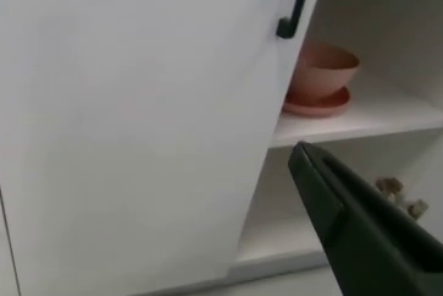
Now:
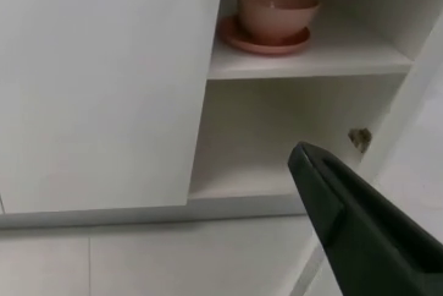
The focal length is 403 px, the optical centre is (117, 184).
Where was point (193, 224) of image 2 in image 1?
[226, 290]
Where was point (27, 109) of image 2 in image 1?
[68, 200]
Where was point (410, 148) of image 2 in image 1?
hidden
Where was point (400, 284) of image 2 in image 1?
on the gripper
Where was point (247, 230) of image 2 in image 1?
[282, 289]
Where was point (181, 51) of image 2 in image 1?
[248, 124]
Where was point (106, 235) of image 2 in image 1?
out of view
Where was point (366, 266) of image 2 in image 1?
on the gripper
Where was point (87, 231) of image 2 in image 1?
out of view
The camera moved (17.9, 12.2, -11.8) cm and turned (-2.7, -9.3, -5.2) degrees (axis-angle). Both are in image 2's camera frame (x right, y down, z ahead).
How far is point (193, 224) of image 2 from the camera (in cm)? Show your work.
In image 1: (226, 290)
Lens distortion: small
Corrected for the turn = (226, 290) rotated by (2.7, 9.3, 5.2) degrees = (288, 288)
Disparity in x = 288 − 193 = 95 px
Pixels from centre = 288 − 117 = 171 px
Depth = (focal length × move right − pixels from centre × move ahead) / disparity = (403 × 17.9 − 171 × (-11.8)) / 95 = (7213.7 − (-2017.8)) / 95 = 9231.5 / 95 = 97.2 cm
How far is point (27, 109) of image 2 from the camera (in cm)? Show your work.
In image 1: (68, 200)
Lens distortion: small
Corrected for the turn = (68, 200) rotated by (2.7, 9.3, 5.2) degrees = (133, 179)
Disparity in x = 133 − 27 = 106 px
Pixels from centre = 133 − 117 = 16 px
Depth = (focal length × move right − pixels from centre × move ahead) / disparity = (403 × 17.9 − 16 × (-11.8)) / 106 = (7213.7 − (-188.8)) / 106 = 7402.5 / 106 = 69.8 cm
